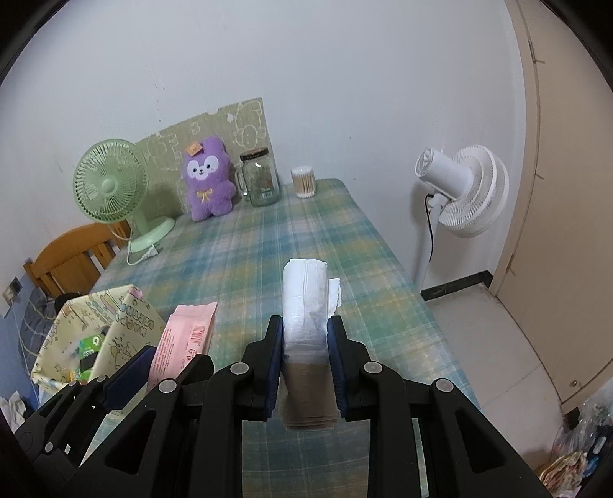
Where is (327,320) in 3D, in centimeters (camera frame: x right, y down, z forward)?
(1.2, 2.9, 12.2)

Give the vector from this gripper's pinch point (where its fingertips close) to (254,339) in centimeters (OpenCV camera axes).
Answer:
(-6.1, 5.4, 14.2)

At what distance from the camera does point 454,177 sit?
1.655ft

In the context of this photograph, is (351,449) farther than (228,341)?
No

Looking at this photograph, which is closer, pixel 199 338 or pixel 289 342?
pixel 289 342

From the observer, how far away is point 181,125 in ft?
1.695

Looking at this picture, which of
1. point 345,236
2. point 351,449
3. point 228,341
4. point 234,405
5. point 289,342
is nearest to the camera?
point 234,405

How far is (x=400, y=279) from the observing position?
1.005 feet

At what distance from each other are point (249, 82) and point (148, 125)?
320 mm

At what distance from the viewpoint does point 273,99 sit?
1.705 feet

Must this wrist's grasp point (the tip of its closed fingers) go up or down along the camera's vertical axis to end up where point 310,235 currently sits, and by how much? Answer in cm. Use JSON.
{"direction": "up", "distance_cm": 8.9}

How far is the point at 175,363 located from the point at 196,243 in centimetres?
42.4

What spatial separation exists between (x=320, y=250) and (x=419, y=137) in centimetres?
55.9

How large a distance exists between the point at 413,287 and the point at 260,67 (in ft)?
2.073

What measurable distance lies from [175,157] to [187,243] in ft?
0.970

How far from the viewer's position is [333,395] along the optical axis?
0.102 metres

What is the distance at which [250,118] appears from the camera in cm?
54.5

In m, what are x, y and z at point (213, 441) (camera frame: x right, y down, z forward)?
(-0.023, 0.046, 0.045)

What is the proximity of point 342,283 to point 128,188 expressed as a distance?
52.9 centimetres

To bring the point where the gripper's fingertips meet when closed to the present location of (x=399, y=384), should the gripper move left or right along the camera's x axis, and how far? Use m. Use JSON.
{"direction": "right", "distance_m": 0.031}

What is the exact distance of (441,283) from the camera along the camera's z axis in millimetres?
1062

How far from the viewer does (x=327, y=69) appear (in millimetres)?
475

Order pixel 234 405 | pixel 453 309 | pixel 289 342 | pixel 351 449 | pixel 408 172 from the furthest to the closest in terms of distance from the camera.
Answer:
pixel 453 309
pixel 408 172
pixel 351 449
pixel 289 342
pixel 234 405

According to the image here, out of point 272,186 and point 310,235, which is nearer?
point 310,235

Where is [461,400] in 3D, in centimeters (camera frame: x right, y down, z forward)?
(5.1, 4.4, 5.5)

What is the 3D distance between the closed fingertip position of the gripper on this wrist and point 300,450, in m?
0.133

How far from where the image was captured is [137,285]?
0.408m
